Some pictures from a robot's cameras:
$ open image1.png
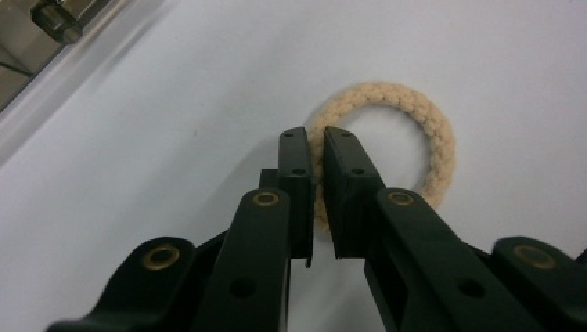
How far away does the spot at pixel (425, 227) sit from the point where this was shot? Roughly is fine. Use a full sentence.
Measured from the camera, the spot at pixel (425, 227) is 7 cm away.
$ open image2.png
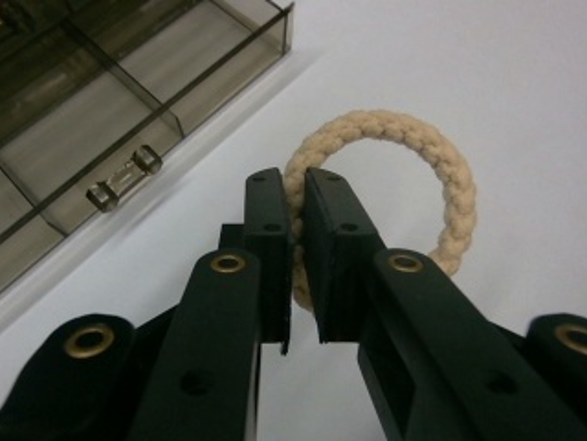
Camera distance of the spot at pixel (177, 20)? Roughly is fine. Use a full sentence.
Looking through the camera, the spot at pixel (177, 20) is about 23 cm away.
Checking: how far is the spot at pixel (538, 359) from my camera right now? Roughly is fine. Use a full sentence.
The distance between the lens and the spot at pixel (538, 359) is 6 cm.
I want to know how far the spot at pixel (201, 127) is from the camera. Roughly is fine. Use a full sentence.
The distance from the camera to the spot at pixel (201, 127) is 20 cm.
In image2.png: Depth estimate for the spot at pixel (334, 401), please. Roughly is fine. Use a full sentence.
From the lens, the spot at pixel (334, 401) is about 15 cm away.
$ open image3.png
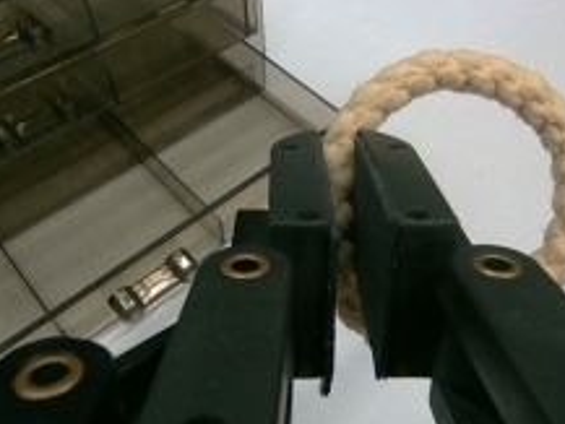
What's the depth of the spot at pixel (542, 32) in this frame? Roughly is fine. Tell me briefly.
The depth of the spot at pixel (542, 32) is 34 cm.
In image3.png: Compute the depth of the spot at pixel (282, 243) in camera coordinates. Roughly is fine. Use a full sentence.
Relative to the camera, the spot at pixel (282, 243) sits at a depth of 8 cm.
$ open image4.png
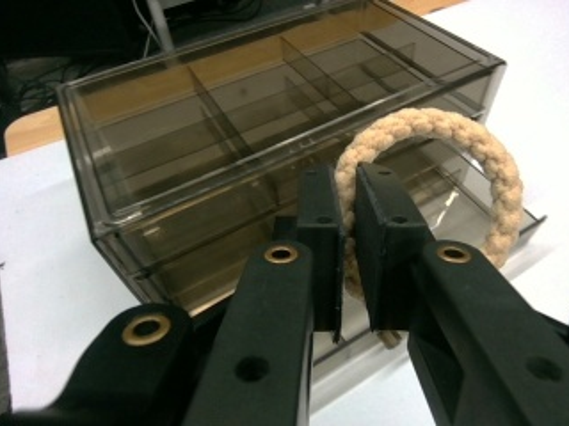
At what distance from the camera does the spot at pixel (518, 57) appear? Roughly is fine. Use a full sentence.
The distance between the lens and the spot at pixel (518, 57) is 41 cm.
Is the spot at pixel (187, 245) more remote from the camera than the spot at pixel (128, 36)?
no
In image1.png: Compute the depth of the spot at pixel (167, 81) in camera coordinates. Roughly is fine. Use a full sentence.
The spot at pixel (167, 81) has a depth from the camera of 12 cm.
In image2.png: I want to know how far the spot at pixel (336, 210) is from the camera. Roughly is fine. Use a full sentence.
The spot at pixel (336, 210) appears at a camera distance of 9 cm.
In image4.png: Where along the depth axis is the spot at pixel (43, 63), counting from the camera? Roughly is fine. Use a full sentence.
The depth at the spot at pixel (43, 63) is 195 cm.
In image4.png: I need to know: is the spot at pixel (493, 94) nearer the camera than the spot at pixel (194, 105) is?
yes
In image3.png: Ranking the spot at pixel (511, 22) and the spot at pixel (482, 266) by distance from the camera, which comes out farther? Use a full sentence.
For the spot at pixel (511, 22) versus the spot at pixel (482, 266), the deeper object is the spot at pixel (511, 22).
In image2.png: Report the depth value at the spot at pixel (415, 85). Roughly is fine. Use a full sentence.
Measured from the camera, the spot at pixel (415, 85) is 21 cm away.
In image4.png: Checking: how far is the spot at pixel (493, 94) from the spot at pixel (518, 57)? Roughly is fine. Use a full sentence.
The Euclidean distance from the spot at pixel (493, 94) to the spot at pixel (518, 57) measures 24 cm.
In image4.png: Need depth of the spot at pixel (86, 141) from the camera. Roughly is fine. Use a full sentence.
The spot at pixel (86, 141) has a depth from the camera of 21 cm.
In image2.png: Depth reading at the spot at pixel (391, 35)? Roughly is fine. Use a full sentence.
From where the picture was taken, the spot at pixel (391, 35) is about 23 cm away.
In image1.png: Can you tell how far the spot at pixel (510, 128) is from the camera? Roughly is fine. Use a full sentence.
The depth at the spot at pixel (510, 128) is 11 cm.
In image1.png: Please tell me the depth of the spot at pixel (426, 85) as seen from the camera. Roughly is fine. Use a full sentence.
The distance from the camera to the spot at pixel (426, 85) is 11 cm.
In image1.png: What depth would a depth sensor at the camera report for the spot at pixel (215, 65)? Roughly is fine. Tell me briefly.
The spot at pixel (215, 65) sits 12 cm from the camera.
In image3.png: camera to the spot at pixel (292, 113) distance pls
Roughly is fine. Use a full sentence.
Seen from the camera, the spot at pixel (292, 113) lies at a depth of 29 cm.
